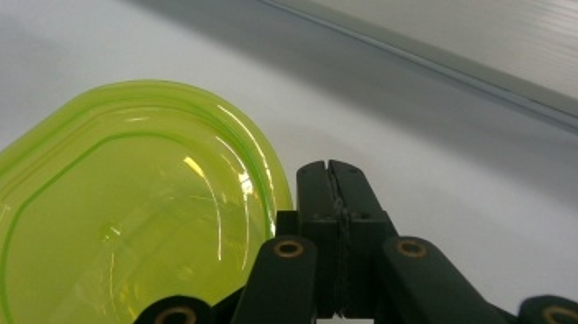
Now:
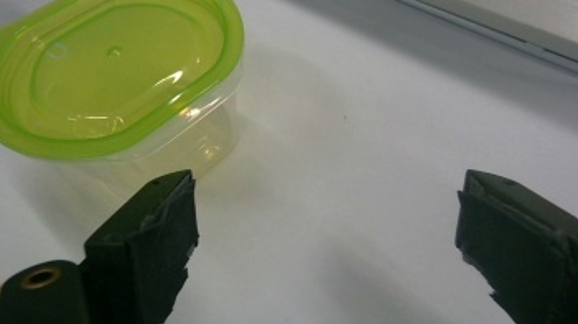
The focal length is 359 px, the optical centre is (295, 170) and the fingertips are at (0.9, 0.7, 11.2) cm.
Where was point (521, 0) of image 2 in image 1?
[500, 39]
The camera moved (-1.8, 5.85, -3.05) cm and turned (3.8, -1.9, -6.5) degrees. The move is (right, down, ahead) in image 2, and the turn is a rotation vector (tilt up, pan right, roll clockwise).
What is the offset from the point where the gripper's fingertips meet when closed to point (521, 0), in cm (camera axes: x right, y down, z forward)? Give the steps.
In image 1: (500, 39)
Lens distortion: small
With the camera's turn undone = (500, 39) rotated by (-3.8, 1.9, 6.5) degrees = (524, 87)
Parallax in y = 87 - 0 = 87 px
Pixels from centre = 87 - 170 = -83 px
Depth = (focal length * move down - pixels from centre * move ahead) / parallax = (359 * 5.85 - (-83) * (-3.05)) / 87 = (2100.15 - 253.15) / 87 = 1847 / 87 = 21.2 cm
Right of the camera = (x - centre x) * depth / focal length = (521 - 295) * 21.2 / 359 = 13.3 cm
Down from the camera = (y - centre y) * depth / focal length = (0 - 170) * 21.2 / 359 = -10.0 cm
From the fingertips = (right, down, depth) - fingertips = (13.3, -10.0, 21.2) - (0.9, 0.7, 11.2) = (12.4, -10.7, 10.0) cm
Between the fingers? no
